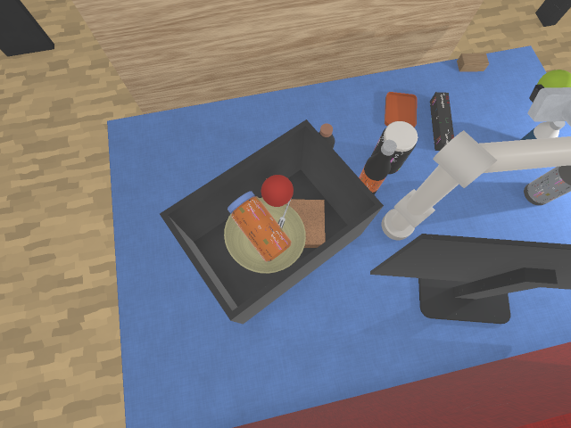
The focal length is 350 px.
Checking: how far is the tray at 401,108 from my camera right now?
Answer:
105.1cm
Now determine: the box at 441,119 or the jar at 402,140, which is farther from the camera?
Answer:
The box
Check if the spot at pixel 229,157 is closer to camera than the spot at pixel 217,201. Yes or no?
Answer:
No
Depth of the spot at pixel 220,157 from the viewer?
Answer:
99.5cm
Which is closer to the camera if you compare the spot at pixel 362,30 and the spot at pixel 231,168?
Answer:
The spot at pixel 231,168
Tell me the distance between the jar at 402,140 and the box at 441,119.
Answer:
22.2cm
Looking at this photo, what's the depth of the spot at pixel 104,194?
Answer:
165.0cm
